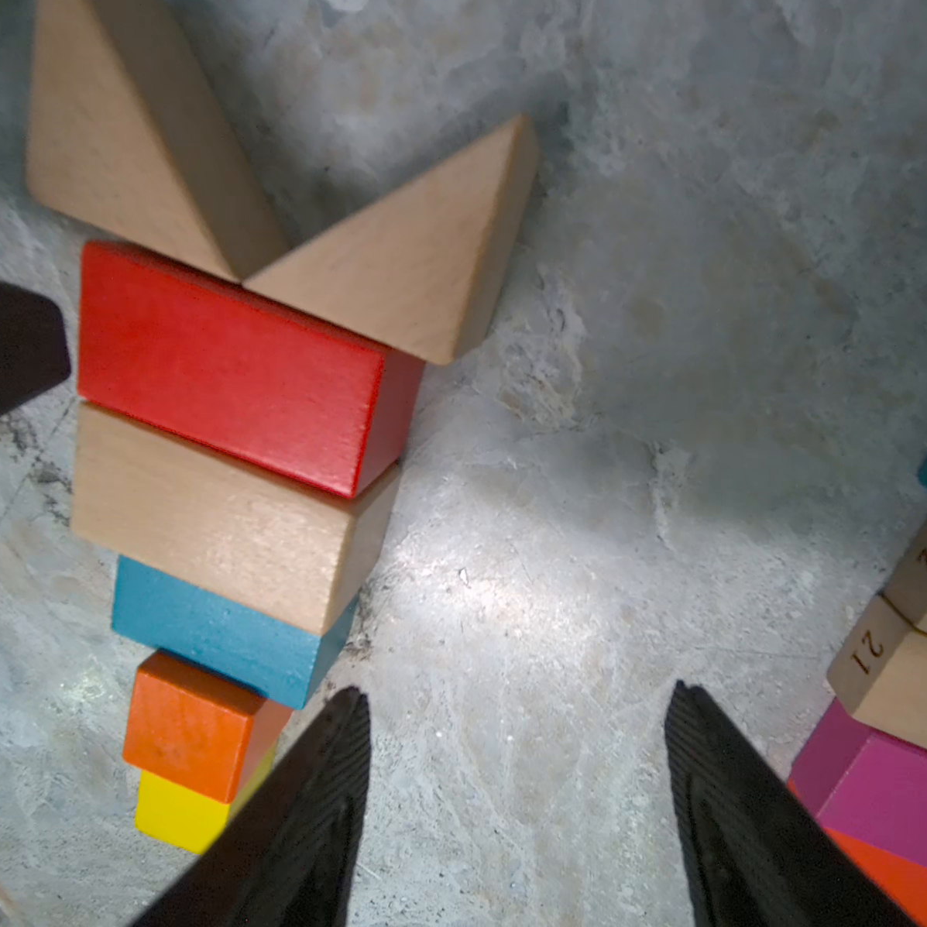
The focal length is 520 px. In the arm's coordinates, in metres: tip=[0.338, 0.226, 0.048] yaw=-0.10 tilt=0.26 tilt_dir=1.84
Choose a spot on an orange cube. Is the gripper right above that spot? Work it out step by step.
Orange cube: pixel (200, 725)
Spot straight below the gripper: (530, 624)
Error right in the image ≈ -0.076 m
Error up in the image ≈ -0.015 m
Image right, in the arm's axes = (cos(yaw), sin(yaw)) = (cos(-0.10), sin(-0.10)) = (0.995, -0.100)
Image up, in the arm's axes = (-sin(yaw), cos(yaw)) = (0.100, 0.995)
Move = error right * image right + error up * image up = -0.076 * (0.995, -0.100) + (-0.015) * (0.100, 0.995) = (-0.077, -0.007) m
Goal = tip + move = (0.338, 0.226) + (-0.077, -0.007) = (0.261, 0.219) m
Length of the move = sqrt((-0.077)^2 + (-0.007)^2) = 0.077 m
Lined up (within 0.02 m)? 0.077 >= 0.02, so no
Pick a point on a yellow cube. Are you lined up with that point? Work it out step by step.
Yellow cube: pixel (185, 818)
Spot straight below the gripper: (530, 624)
Error right in the image ≈ -0.086 m
Error up in the image ≈ -0.044 m
Image right, in the arm's axes = (cos(yaw), sin(yaw)) = (cos(-0.10), sin(-0.10)) = (0.995, -0.100)
Image up, in the arm's axes = (-sin(yaw), cos(yaw)) = (0.100, 0.995)
Move = error right * image right + error up * image up = -0.086 * (0.995, -0.100) + (-0.044) * (0.100, 0.995) = (-0.090, -0.035) m
Goal = tip + move = (0.338, 0.226) + (-0.090, -0.035) = (0.248, 0.191) m
Length of the move = sqrt((-0.090)^2 + (-0.035)^2) = 0.097 m
Lined up (within 0.02 m)? 0.097 >= 0.02, so no
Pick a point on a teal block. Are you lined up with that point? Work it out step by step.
Teal block: pixel (169, 615)
Spot straight below the gripper: (530, 624)
Error right in the image ≈ -0.081 m
Error up in the image ≈ 0.010 m
Image right, in the arm's axes = (cos(yaw), sin(yaw)) = (cos(-0.10), sin(-0.10)) = (0.995, -0.100)
Image up, in the arm's axes = (-sin(yaw), cos(yaw)) = (0.100, 0.995)
Move = error right * image right + error up * image up = -0.081 * (0.995, -0.100) + 0.010 * (0.100, 0.995) = (-0.080, 0.018) m
Goal = tip + move = (0.338, 0.226) + (-0.080, 0.018) = (0.258, 0.244) m
Length of the move = sqrt((-0.080)^2 + 0.018^2) = 0.082 m
Lined up (within 0.02 m)? 0.082 >= 0.02, so no
